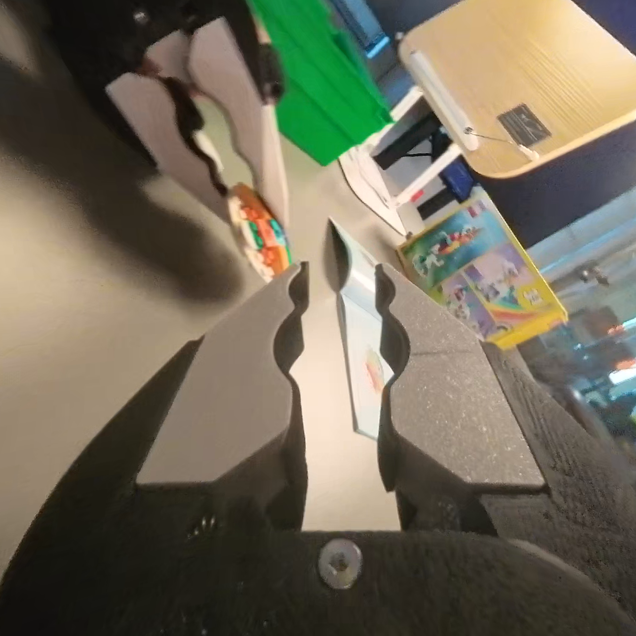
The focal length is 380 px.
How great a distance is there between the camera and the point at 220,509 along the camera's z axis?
2.63 inches

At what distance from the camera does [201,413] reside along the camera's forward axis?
7.9 cm

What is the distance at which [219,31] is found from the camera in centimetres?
17.3

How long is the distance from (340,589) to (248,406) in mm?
38

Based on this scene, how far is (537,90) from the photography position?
18.96 inches

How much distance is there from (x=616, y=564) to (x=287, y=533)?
47 mm

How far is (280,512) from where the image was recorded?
17.3cm

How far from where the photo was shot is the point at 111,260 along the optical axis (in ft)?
0.57

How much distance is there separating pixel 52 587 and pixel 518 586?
0.203 ft

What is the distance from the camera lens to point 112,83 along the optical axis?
18.6 centimetres

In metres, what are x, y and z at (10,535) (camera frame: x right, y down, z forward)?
(-0.080, 0.057, 0.109)

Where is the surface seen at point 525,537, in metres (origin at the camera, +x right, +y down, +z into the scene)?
(0.031, 0.032, 0.056)

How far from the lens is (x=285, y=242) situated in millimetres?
218

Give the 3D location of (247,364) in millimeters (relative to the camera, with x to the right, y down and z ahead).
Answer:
(-16, 10, 90)

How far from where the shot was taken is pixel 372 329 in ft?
1.12
